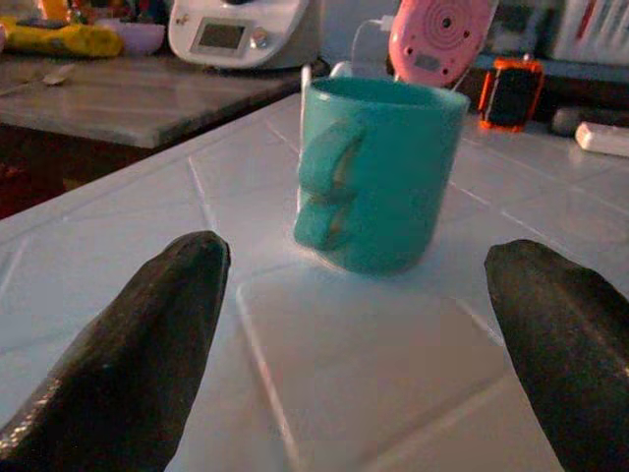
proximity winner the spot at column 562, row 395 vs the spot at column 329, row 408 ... spot at column 562, row 395
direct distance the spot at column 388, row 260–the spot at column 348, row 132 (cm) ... 6.8
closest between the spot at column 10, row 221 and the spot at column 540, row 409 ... spot at column 540, row 409
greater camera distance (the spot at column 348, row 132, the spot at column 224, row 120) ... spot at column 224, row 120
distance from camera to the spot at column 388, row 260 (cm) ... 19.6
